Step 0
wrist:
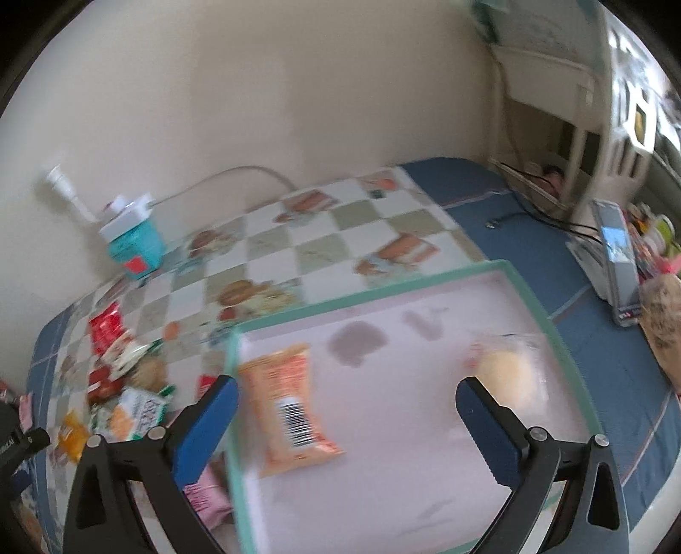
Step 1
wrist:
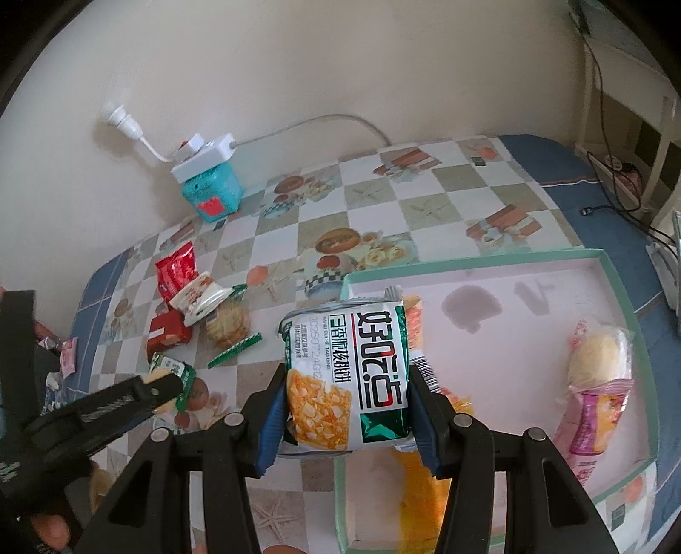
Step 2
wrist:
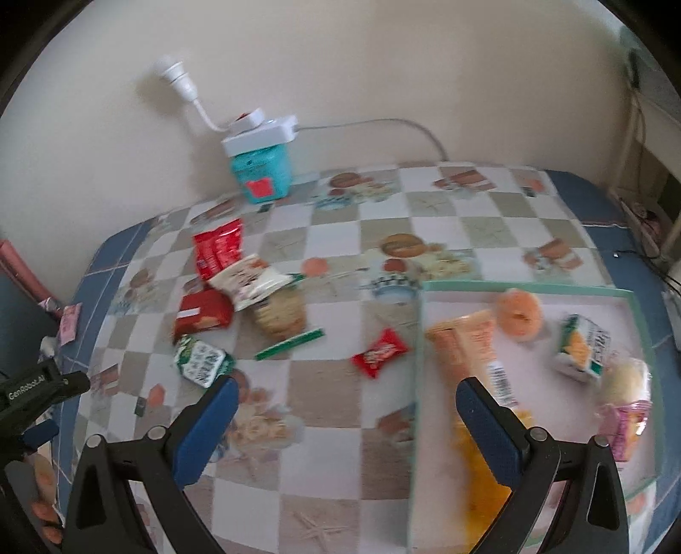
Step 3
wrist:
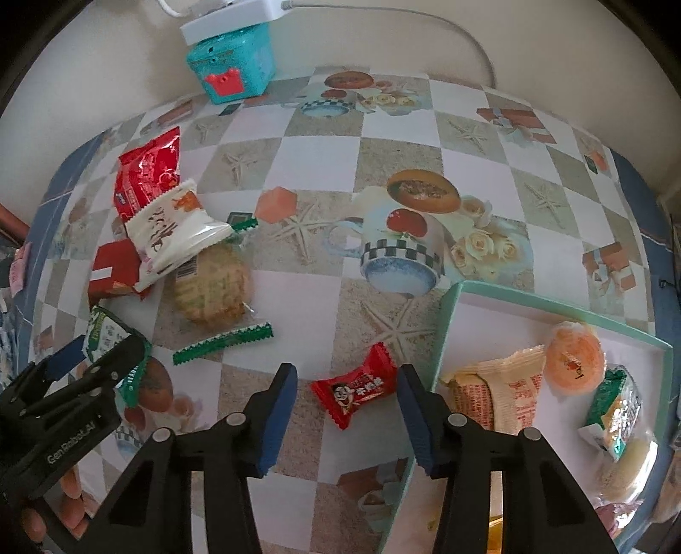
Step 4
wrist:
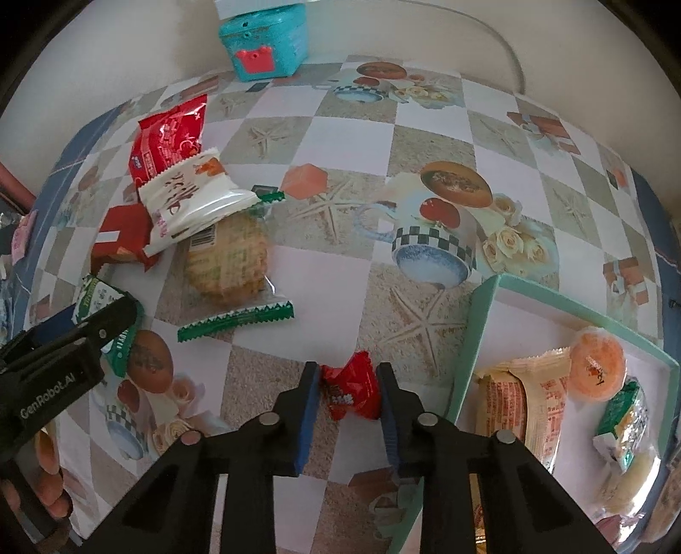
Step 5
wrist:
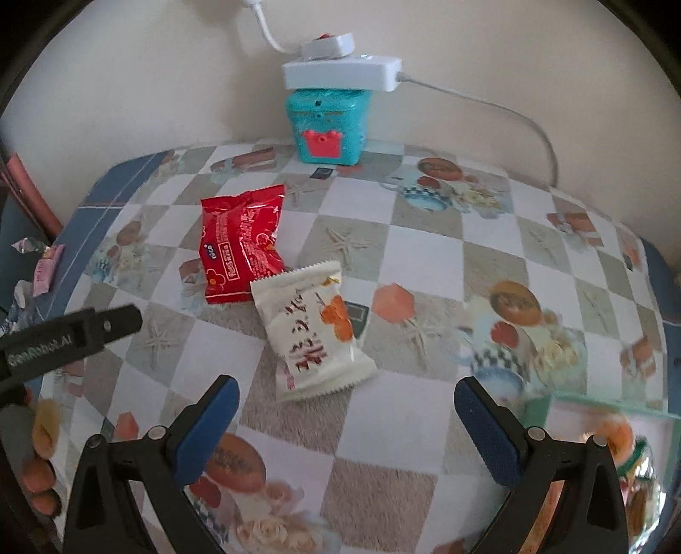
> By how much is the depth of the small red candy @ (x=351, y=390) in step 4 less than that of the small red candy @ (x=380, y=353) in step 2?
4.3 inches
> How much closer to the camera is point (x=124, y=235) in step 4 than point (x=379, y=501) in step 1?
1.0 inches
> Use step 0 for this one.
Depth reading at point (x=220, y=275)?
13.1 inches
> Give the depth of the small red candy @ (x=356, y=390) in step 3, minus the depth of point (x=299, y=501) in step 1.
-1.6 inches
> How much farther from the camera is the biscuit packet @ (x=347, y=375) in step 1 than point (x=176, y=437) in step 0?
1.3 inches
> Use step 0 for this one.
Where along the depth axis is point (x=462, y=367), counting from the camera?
8.3 inches
